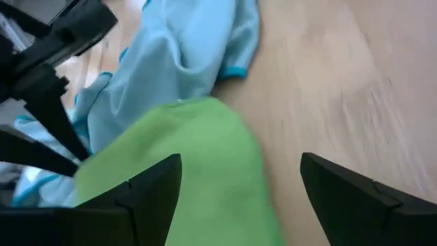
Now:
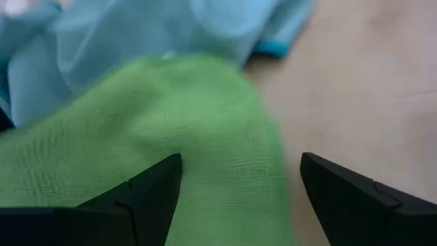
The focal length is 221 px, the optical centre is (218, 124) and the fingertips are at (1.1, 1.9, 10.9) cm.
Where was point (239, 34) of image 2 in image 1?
[201, 70]
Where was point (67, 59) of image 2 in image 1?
[116, 107]
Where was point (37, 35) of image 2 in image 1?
[99, 96]
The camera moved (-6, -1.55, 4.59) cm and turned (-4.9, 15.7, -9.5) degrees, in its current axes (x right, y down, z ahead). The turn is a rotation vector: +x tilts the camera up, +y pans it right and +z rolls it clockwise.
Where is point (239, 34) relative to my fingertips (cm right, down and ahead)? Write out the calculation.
Same point in image 1: (201, 70)
Lens distortion: small
Corrected for the turn = (201, 70) rotated by (4.9, -15.7, 9.5) degrees = (148, 38)
Parallax in x = 148 − 239 = -91 px
Pixels from centre = 148 − 218 = -70 px
Depth = (focal length × move right − pixels from centre × move ahead) ÷ parallax = (221 × (-6) − (-70) × 4.59) ÷ (-91) = (-1326 − (-321.3)) ÷ (-91) = -1004.7 ÷ (-91) = 11.0 cm
Right of the camera = (x − centre x) × depth ÷ focal length = (239 − 218) × 11.0 ÷ 221 = 1.0 cm
Down from the camera = (y − centre y) × depth ÷ focal length = (34 − 124) × 11.0 ÷ 221 = -4.5 cm
Offset = (right, down, depth) − fingertips = (1.0, -4.5, 11.0) − (1.1, 1.9, 10.9) = (-0.1, -6.4, 0.1) cm
Is that point where the fingertips would close? no
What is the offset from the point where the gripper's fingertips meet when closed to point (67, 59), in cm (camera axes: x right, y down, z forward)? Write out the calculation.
Same point in image 1: (116, 107)
Lens distortion: small
Corrected for the turn = (116, 107) rotated by (4.9, -15.7, 9.5) degrees = (35, 57)
Parallax in x = 35 − 67 = -32 px
Pixels from centre = 35 − 218 = -183 px
Depth = (focal length × move right − pixels from centre × move ahead) ÷ parallax = (221 × (-6) − (-183) × 4.59) ÷ (-32) = (-1326 − (-839.97)) ÷ (-32) = -486.03 ÷ (-32) = 15.2 cm
Right of the camera ≈ -10.5 cm
Down from the camera ≈ -4.6 cm
Offset = (right, down, depth) − fingertips = (-10.5, -4.6, 15.2) − (1.1, 1.9, 10.9) = (-11.6, -6.5, 4.3) cm
Is that point where the fingertips would close? no
